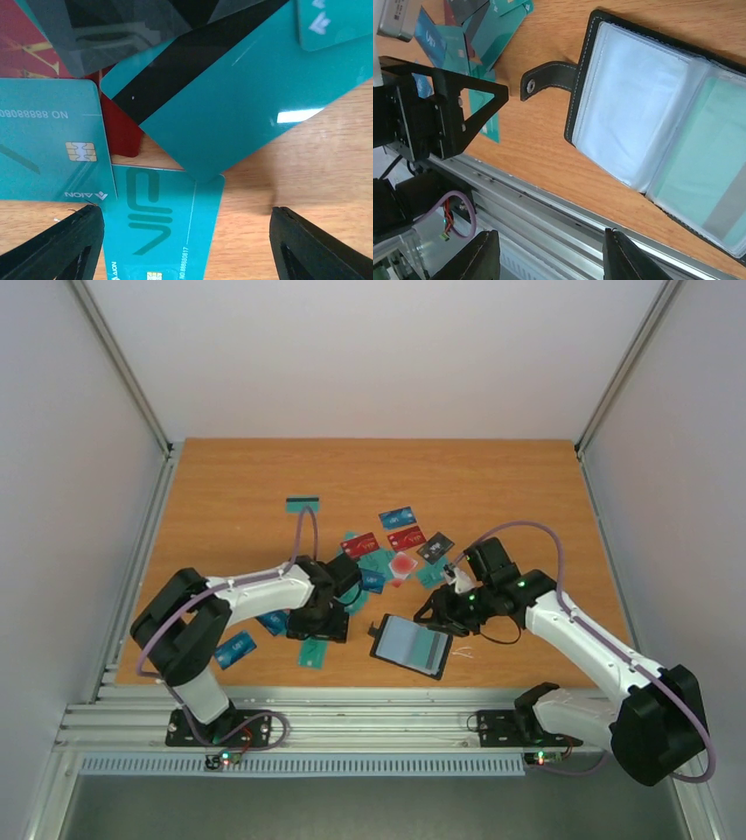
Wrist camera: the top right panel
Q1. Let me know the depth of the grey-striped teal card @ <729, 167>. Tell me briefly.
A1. Around 15.6 cm.

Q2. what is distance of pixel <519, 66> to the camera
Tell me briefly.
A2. I'd say 25.7 cm.

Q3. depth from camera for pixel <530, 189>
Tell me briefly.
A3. The depth is 32.8 cm.

